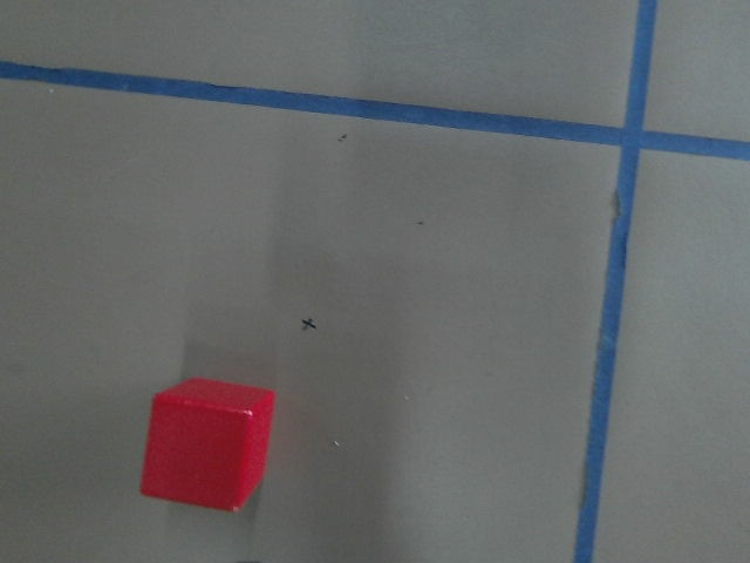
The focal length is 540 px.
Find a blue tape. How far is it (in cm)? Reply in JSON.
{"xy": [611, 357], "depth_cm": 30.0}
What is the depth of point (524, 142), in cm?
30.2
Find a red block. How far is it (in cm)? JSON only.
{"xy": [209, 428], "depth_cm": 26.3}
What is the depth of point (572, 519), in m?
0.301
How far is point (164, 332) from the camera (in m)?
0.312
